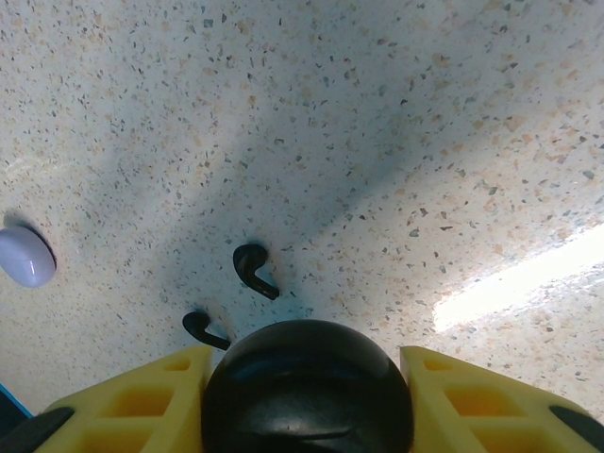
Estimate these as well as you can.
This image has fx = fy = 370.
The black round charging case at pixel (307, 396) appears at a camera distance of 3.0 in.
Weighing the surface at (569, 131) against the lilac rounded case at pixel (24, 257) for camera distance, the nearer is the surface at (569, 131).
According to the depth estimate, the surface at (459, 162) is 4.9 in from the camera.
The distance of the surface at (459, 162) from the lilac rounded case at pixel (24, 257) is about 11.4 in.
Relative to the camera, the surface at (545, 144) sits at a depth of 4.4 in.
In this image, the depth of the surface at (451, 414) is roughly 2.4 in.
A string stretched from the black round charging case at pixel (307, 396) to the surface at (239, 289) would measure 5.2 in.
